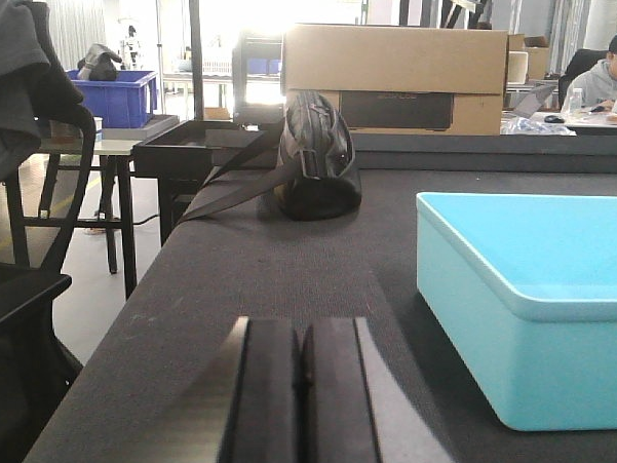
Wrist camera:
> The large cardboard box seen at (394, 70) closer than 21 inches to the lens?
no
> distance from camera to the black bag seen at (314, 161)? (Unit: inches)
27.4 inches
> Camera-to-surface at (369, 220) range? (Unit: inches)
29.9 inches
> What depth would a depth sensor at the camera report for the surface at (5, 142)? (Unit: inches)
36.1 inches
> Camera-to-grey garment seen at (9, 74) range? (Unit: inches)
34.1 inches
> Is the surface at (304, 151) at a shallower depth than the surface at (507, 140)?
yes
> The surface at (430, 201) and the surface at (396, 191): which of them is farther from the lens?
the surface at (396, 191)
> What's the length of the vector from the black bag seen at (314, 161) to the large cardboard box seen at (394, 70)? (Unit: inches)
17.8 inches
